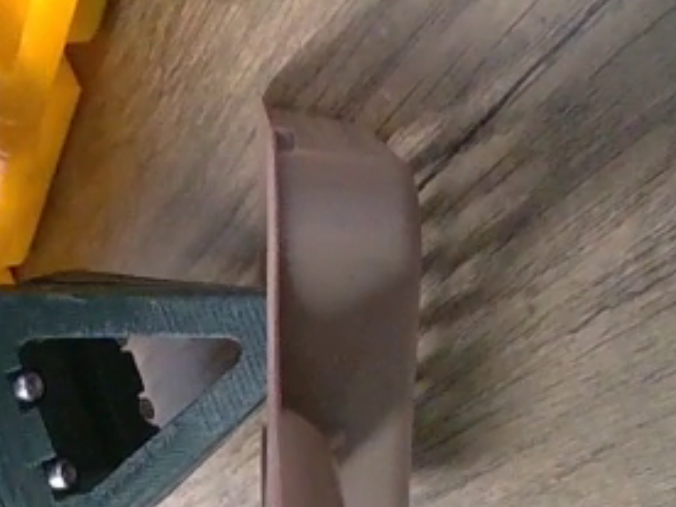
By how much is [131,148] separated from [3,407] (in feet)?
0.350

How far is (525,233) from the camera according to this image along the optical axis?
0.543 ft

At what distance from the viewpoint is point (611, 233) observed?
0.496ft

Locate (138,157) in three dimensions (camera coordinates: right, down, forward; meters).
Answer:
(-0.060, -0.029, 0.287)

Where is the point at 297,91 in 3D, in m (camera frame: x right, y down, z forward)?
(-0.009, -0.036, 0.215)

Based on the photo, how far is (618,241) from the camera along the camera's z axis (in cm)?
15.0

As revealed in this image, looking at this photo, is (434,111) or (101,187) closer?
(434,111)

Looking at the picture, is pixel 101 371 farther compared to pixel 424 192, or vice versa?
pixel 101 371

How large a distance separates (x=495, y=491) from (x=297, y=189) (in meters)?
0.078

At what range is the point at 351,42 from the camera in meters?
0.197

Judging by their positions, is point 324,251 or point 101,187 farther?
point 101,187

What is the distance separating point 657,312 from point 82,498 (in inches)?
5.14

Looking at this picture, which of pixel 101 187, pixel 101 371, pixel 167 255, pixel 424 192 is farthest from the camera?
pixel 101 187

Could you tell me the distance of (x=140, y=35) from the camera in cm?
27.3

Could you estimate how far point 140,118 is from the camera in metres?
0.281

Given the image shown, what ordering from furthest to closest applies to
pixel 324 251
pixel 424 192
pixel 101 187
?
pixel 101 187 → pixel 424 192 → pixel 324 251

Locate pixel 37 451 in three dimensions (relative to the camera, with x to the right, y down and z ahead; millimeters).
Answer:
(-66, 44, 208)

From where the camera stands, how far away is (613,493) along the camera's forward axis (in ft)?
0.517

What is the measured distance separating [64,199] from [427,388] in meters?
0.195

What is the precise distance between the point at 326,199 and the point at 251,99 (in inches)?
3.89

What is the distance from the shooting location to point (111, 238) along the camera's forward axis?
0.311 meters

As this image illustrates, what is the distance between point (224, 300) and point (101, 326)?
0.091ft

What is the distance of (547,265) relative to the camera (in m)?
0.162
